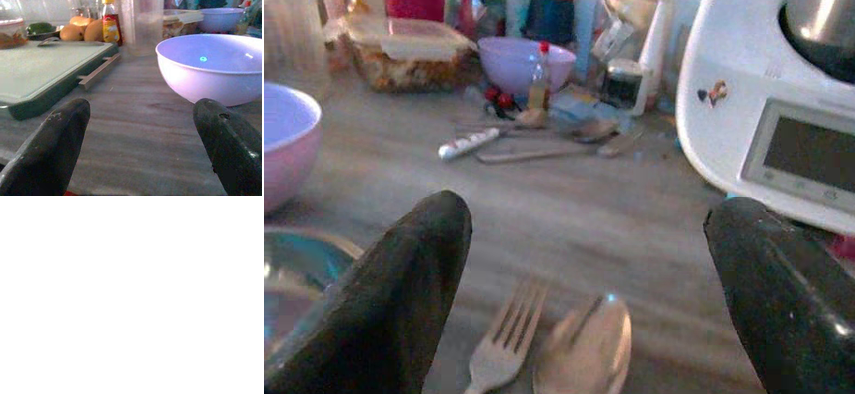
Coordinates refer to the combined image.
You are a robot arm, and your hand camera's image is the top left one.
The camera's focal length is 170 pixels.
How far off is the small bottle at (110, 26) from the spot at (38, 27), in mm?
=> 285 mm
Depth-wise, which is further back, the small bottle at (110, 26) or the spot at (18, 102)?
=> the small bottle at (110, 26)
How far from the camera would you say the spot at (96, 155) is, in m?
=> 0.149 m
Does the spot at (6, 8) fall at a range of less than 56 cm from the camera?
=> no
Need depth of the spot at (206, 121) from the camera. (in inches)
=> 3.2 in
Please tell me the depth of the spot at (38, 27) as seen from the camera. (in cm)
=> 53.5 cm
